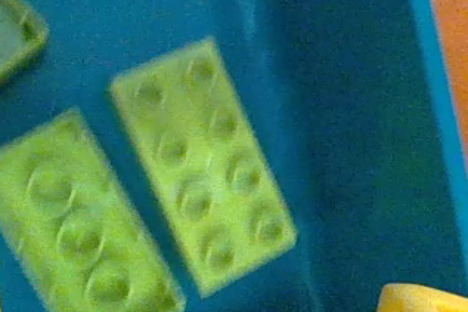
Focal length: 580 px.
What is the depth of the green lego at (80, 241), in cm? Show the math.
Real size ≈ 3.3 cm
Endpoints: (26, 273), (135, 210)
Apparent size = √((135 − 26)² + (273 − 210)²) = 126 px
Distance from the camera = focal length × real size ÷ apparent size = 580 × 3.3 ÷ 126 = 15.2 cm
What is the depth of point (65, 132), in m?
0.158
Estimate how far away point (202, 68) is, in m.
0.163
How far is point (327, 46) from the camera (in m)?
0.163
